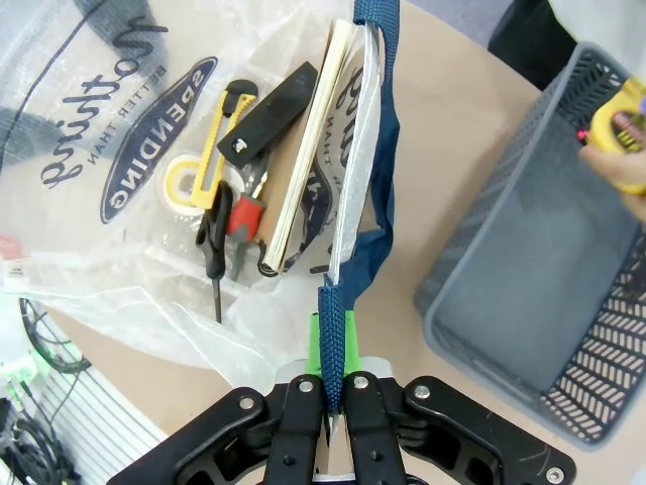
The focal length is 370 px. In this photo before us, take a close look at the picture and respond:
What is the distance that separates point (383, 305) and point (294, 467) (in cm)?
30.8

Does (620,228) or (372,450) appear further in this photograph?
(620,228)

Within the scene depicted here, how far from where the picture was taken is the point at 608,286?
33.2cm

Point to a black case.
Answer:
(267, 105)

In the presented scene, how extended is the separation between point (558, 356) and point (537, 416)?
19.6 centimetres

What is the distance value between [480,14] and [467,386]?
88.5cm

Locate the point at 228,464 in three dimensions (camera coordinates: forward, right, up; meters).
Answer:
(0.088, -0.027, -0.060)

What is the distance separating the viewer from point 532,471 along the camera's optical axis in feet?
0.207

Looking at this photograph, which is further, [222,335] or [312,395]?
[222,335]

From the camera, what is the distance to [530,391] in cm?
33.4

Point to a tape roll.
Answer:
(186, 184)

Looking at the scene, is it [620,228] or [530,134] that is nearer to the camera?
[530,134]

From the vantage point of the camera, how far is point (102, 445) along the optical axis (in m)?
0.560

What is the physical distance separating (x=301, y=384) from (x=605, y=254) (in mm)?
409

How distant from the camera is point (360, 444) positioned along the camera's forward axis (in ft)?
0.260

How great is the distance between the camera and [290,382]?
0.353 feet

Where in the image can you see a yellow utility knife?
(224, 126)

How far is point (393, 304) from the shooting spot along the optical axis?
37.2cm

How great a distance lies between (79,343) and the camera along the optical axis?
1.301ft

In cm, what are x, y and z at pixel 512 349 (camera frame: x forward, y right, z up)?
(35.8, 20.8, -11.0)
